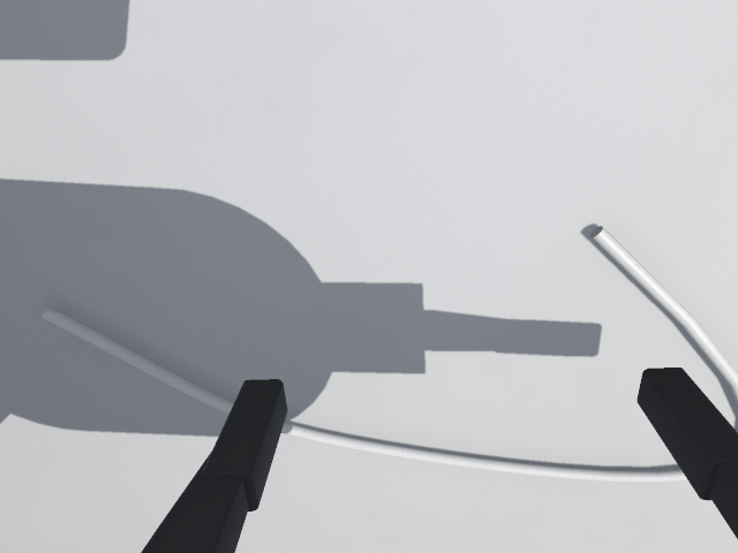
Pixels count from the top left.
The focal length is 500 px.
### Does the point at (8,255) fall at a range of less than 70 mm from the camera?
no

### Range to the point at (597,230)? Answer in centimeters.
It's about 10.2 cm away.

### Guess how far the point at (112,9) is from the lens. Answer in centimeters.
Somewhere near 9.8 cm.

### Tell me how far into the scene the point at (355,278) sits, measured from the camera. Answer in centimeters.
Somewhere near 11.4 cm.

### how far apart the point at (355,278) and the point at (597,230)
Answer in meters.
0.053 m or so.

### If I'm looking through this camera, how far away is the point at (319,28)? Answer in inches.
That's 3.7 in.

